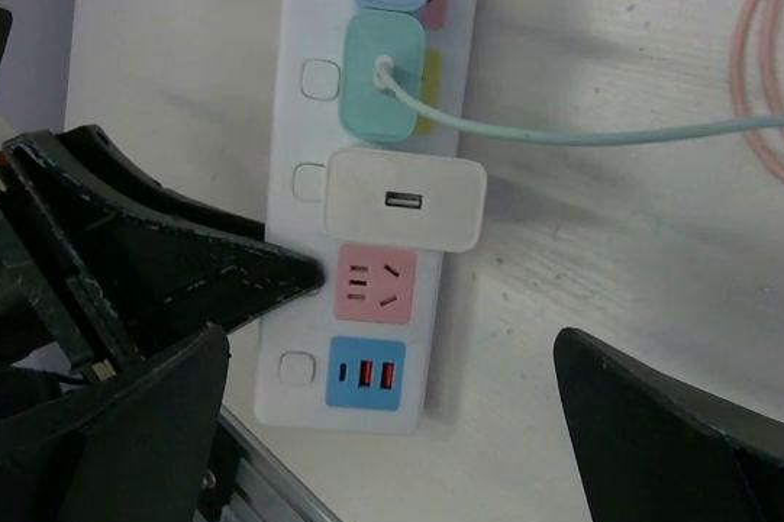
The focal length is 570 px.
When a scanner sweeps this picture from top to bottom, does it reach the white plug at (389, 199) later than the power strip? No.
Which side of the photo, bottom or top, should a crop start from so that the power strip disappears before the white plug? Bottom.
